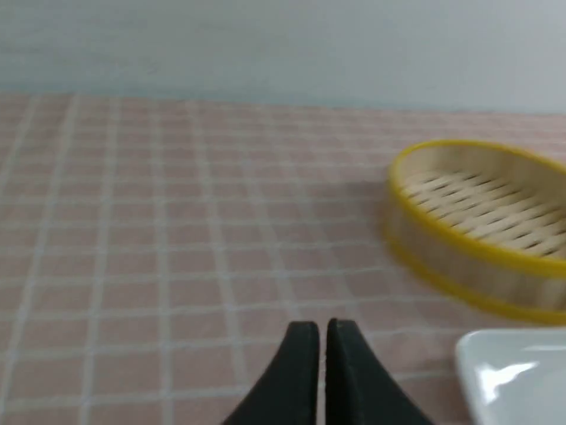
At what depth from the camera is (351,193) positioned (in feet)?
1.778

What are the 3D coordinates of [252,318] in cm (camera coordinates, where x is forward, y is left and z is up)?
(39.2, 2.3, -7.8)

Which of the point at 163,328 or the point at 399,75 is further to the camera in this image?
the point at 399,75

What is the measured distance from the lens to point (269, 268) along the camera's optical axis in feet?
1.435

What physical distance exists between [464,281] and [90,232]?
1.013 feet

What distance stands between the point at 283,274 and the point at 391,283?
0.295 feet

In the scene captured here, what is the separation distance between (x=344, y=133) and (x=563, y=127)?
375 mm

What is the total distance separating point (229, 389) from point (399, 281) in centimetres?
17.4

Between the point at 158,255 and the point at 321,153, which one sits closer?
the point at 158,255

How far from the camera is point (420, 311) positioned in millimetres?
415

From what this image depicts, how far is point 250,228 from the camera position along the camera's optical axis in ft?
1.570

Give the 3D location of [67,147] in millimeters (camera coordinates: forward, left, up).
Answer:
(559, 221, 66)

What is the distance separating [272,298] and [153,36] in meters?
0.420

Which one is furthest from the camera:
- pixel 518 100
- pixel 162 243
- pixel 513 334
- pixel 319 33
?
pixel 518 100

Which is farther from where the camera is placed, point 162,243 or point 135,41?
point 135,41

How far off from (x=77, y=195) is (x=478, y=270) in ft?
1.154

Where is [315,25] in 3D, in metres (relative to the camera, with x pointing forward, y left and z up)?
(0.709, -0.043, 0.248)

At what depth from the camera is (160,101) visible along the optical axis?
678 mm

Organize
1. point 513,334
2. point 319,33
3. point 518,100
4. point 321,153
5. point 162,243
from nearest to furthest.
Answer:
1. point 513,334
2. point 162,243
3. point 321,153
4. point 319,33
5. point 518,100

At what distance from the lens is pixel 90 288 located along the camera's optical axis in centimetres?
39.9

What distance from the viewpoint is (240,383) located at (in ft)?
1.136

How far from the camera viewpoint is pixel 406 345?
38.7cm

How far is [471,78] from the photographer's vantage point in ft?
2.609
